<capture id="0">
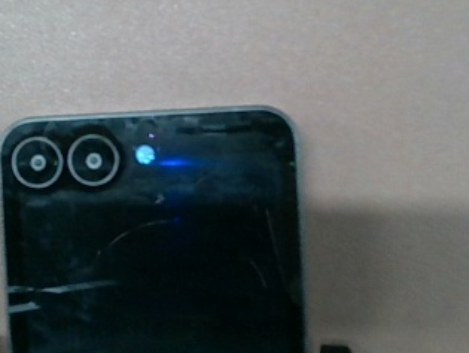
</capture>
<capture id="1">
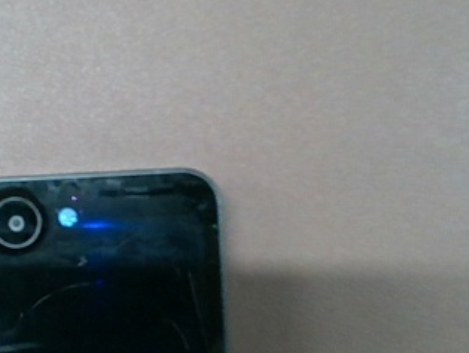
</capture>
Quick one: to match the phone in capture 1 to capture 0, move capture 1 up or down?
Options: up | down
up
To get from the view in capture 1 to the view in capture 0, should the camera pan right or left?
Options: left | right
left
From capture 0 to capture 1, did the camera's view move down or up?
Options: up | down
up
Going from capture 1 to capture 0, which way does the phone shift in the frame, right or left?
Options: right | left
right
